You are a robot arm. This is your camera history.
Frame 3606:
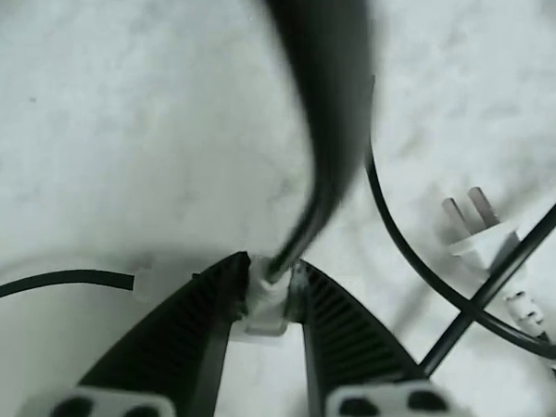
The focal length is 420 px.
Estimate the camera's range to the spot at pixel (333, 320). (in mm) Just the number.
103
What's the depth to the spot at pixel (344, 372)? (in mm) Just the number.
85
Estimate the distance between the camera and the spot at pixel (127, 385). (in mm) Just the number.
81
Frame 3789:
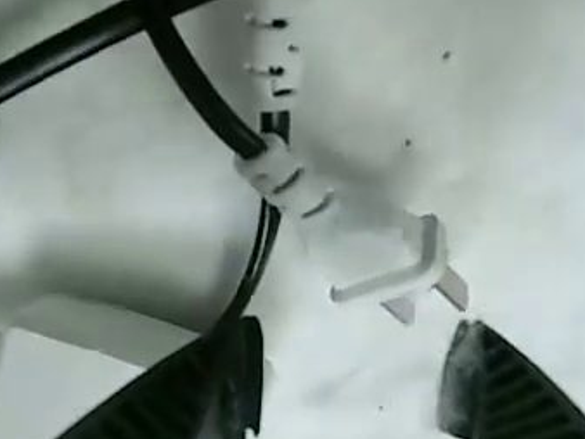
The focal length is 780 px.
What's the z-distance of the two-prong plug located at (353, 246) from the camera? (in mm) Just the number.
131
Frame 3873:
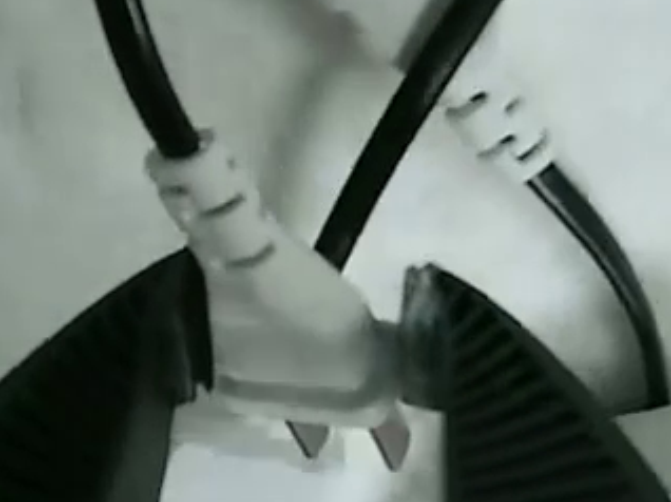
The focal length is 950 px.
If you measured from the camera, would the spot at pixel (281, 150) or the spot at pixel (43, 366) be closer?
spot at pixel (43, 366)
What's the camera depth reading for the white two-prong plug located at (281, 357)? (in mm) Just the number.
125
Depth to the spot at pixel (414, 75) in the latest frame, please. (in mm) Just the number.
116
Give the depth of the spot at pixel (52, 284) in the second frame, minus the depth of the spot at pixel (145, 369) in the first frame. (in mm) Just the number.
63
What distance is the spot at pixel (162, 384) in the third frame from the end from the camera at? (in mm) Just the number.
82
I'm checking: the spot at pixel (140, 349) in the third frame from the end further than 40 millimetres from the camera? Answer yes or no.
yes
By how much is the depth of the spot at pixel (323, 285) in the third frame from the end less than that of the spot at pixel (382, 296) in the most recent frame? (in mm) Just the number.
29
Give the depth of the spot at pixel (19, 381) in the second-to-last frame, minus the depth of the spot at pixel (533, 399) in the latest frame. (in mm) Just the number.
29
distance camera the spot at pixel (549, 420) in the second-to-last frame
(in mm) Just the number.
102
